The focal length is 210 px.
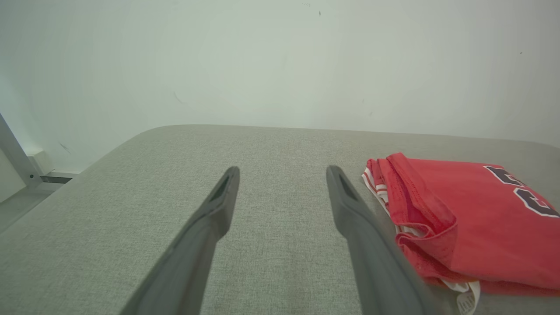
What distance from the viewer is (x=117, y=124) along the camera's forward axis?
68.3cm

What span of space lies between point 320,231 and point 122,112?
29.03 inches

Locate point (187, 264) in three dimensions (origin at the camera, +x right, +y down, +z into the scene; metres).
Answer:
(-0.027, 0.029, 0.061)

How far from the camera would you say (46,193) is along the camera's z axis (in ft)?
2.256

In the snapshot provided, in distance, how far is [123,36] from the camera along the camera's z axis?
55.6 centimetres

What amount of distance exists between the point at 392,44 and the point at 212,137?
0.521 meters

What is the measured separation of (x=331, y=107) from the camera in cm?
63.9

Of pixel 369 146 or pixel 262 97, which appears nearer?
pixel 369 146

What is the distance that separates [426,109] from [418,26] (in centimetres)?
23.1

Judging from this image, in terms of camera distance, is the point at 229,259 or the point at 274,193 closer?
the point at 229,259

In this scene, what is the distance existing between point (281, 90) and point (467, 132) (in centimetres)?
60.5

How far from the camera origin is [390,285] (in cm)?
5.6

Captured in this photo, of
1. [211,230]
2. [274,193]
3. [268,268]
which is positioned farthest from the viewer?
[274,193]

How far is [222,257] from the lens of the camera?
0.206 meters

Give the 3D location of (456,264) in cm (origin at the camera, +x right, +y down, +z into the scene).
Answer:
(13.5, 7.4, 15.6)

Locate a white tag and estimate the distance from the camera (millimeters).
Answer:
[465,299], 177 millimeters

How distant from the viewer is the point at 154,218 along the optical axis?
9.63 inches

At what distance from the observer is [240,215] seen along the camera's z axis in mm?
246
